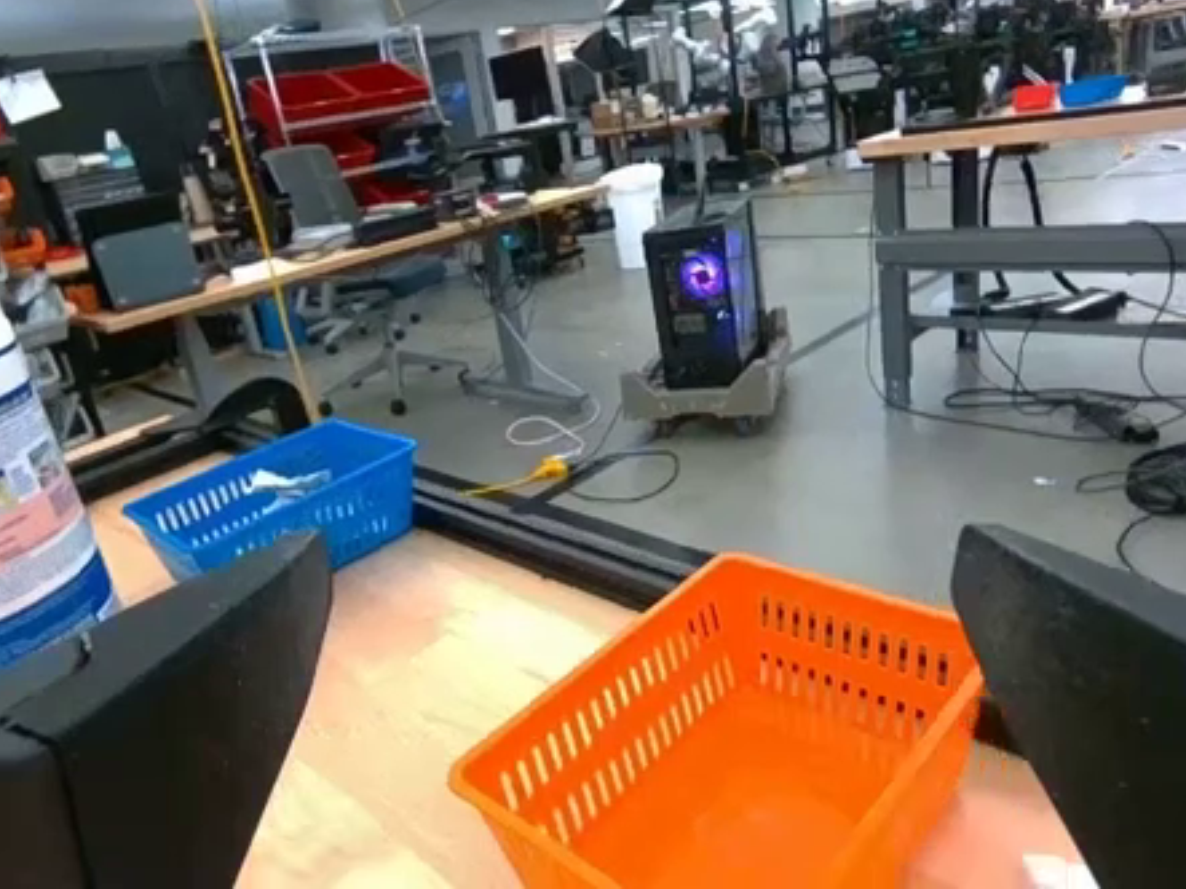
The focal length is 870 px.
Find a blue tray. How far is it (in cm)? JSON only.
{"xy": [370, 491], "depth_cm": 52.4}
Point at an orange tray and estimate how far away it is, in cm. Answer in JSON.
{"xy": [740, 756], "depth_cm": 31.9}
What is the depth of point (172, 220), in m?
1.997
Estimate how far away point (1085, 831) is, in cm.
8.4
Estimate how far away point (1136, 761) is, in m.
0.077
